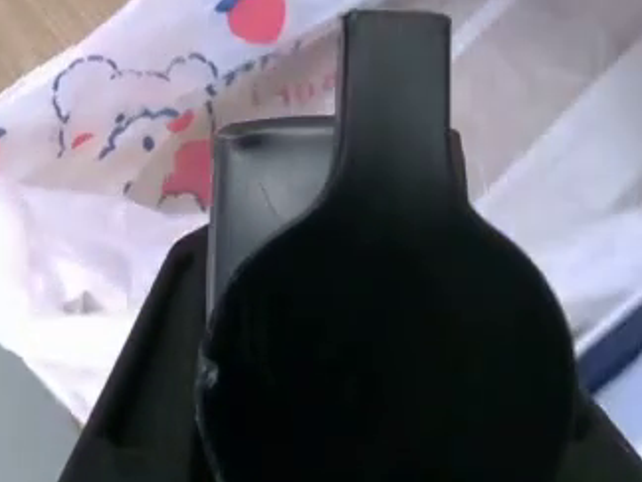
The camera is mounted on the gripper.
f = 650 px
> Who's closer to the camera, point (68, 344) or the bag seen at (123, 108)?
Point (68, 344), it seems.
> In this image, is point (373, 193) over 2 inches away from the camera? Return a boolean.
true
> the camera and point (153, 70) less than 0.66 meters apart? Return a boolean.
true
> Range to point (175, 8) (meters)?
The camera is 0.27 meters from point (175, 8).
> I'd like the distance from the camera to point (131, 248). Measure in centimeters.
25 centimeters, roughly.
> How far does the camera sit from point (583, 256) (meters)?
Looks like 0.21 meters.
